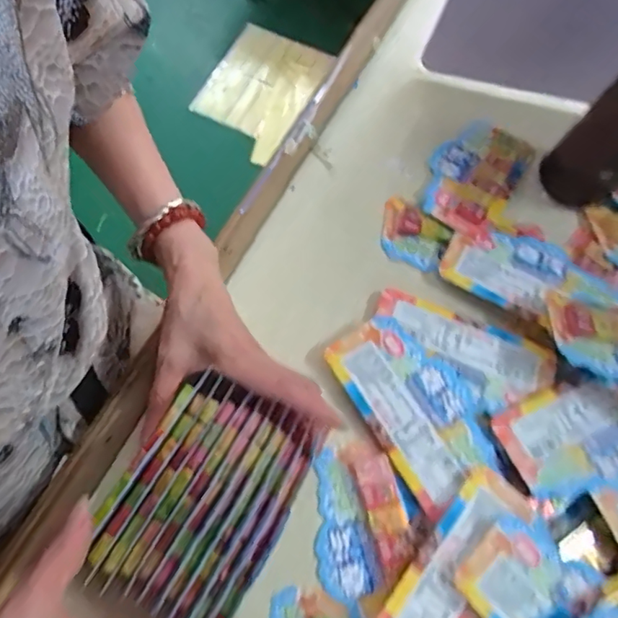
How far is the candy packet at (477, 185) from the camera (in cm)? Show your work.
Opposite edges: (427, 163), (533, 163)
Physical span ≈ 9.8 cm
Span in the image = 533 − 427 = 106 px
Focal length ≈ 530 px
Distance = focal length × physical span ÷ span in the image = 530 × 9.8 ÷ 106 = 49.0 cm
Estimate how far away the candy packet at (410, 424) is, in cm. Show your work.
Opposite edges: (341, 335), (452, 501)
Physical span ≈ 14.8 cm
Span in the image = √((452 − 341)² + (501 − 335)²) = 200 px
Distance = focal length × physical span ÷ span in the image = 530 × 14.8 ÷ 200 = 39.2 cm
